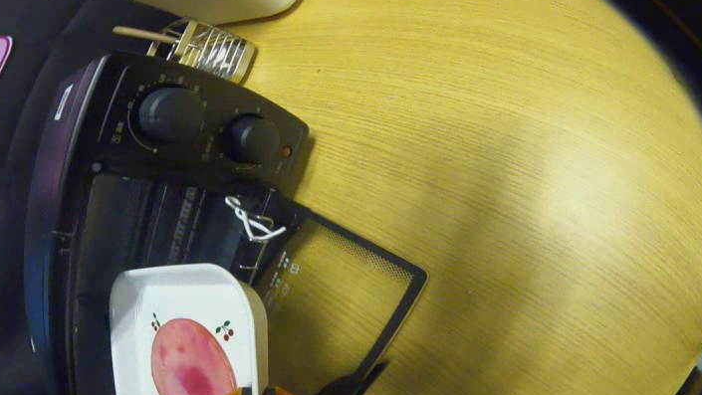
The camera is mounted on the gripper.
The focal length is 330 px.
[request] camera to the surface at x=124, y=138 longer than camera to the surface at x=339, y=292? Write 1 for yes and 0 for no.
[reply] 0
[request] Distance to the surface at x=11, y=382 exceeds distance to the surface at x=521, y=288 by how much? Give it in meters. Number only.
[reply] 0.107
[request] Is the surface at x=377, y=125 less than 0.1 m away from where the picture was taken? Write 1 for yes and 0 for no.
[reply] 0
[request] Check whether the distance from the camera to the surface at x=297, y=245 is below 0.2 m. Write 1 for yes and 0 for no.
[reply] 0
[request] What's the depth to the surface at x=257, y=120? Give it in meters. Number only.
[reply] 0.206
